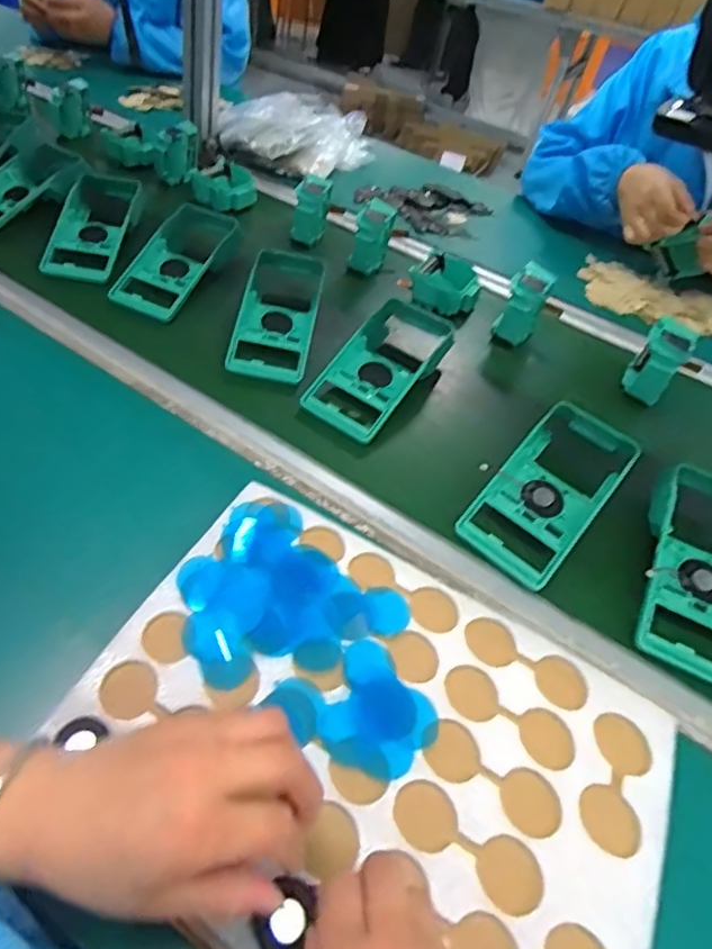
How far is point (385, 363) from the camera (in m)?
0.61
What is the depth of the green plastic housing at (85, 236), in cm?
77.6
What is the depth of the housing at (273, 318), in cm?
68.3
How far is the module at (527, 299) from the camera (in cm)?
73.2
